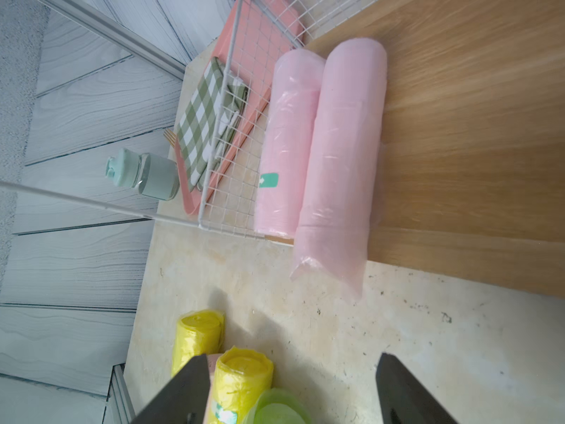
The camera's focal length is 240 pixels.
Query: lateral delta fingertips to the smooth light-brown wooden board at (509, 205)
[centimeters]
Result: 10 cm to the right.
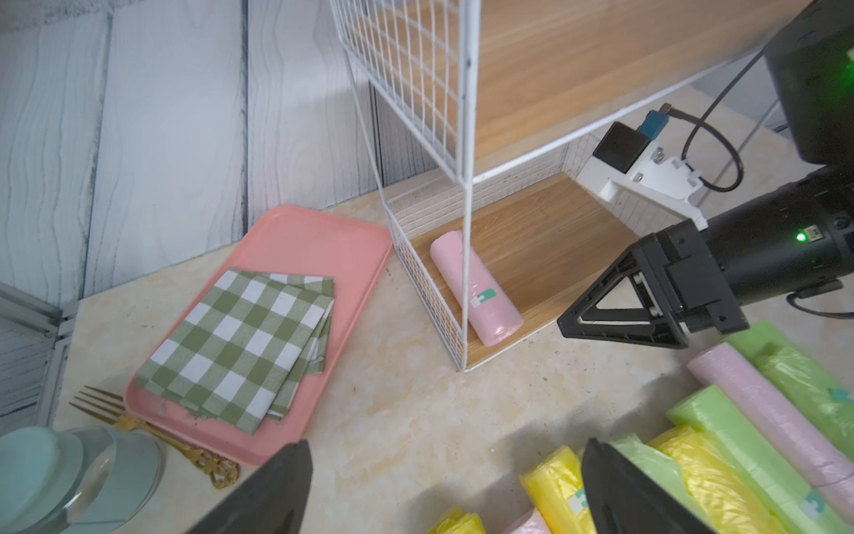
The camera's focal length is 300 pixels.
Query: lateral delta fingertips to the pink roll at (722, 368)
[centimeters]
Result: 27 cm to the right.
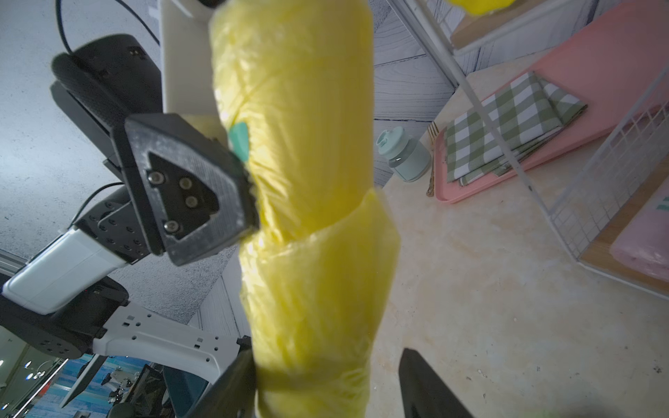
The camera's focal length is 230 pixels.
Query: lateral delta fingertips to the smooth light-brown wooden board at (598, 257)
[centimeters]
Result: 24 cm to the right.
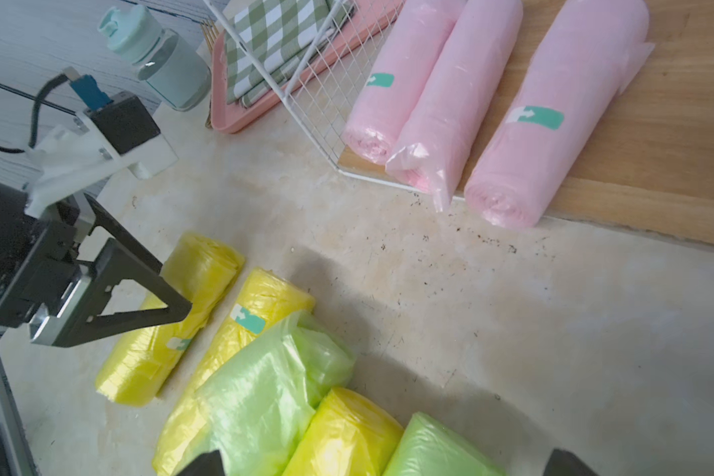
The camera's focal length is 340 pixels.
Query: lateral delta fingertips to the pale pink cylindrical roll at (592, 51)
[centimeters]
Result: 11 cm to the right.
